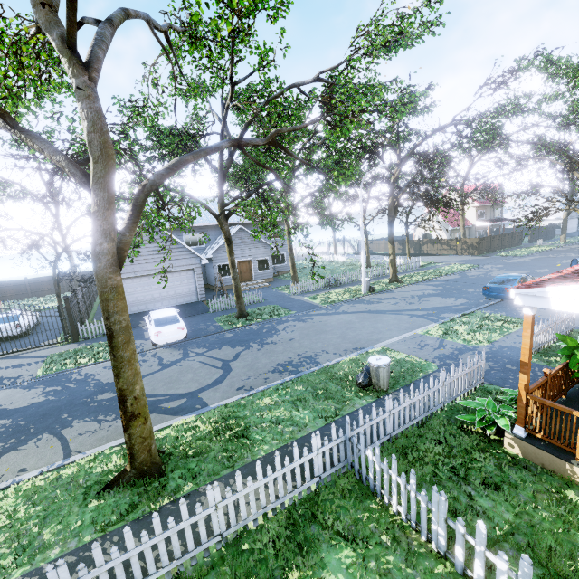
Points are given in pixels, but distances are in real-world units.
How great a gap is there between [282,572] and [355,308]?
14897mm

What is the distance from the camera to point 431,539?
4414 mm

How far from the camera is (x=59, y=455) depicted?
7543 millimetres

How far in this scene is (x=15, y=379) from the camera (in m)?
12.4

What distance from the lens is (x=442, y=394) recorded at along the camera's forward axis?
24.9 ft

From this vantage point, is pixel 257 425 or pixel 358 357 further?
pixel 358 357

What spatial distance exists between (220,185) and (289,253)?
9774 millimetres

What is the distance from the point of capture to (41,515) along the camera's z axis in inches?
226

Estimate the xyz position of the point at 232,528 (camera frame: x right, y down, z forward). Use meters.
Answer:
(-0.96, 4.01, 4.85)

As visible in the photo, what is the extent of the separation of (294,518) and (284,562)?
77 cm

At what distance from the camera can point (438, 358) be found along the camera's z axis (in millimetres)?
10594

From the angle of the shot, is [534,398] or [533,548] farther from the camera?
[534,398]

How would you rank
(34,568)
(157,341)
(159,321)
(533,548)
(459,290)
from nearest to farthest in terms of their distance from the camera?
(533,548) → (34,568) → (157,341) → (159,321) → (459,290)

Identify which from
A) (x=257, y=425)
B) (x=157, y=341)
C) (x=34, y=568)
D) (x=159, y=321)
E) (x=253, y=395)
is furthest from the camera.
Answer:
(x=159, y=321)

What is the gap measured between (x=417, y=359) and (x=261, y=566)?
829 cm

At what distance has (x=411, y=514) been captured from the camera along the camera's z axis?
4.71 metres

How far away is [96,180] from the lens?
5.27 metres

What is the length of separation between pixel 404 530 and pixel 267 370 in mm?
7012

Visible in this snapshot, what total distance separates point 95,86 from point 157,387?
909cm

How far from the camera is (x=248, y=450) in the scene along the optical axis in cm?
689

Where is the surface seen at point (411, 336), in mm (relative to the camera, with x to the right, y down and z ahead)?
(5494, 2144, 13070)

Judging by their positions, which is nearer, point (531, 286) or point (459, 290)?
point (531, 286)

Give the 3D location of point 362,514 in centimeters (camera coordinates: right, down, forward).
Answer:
(126, 390, 502)
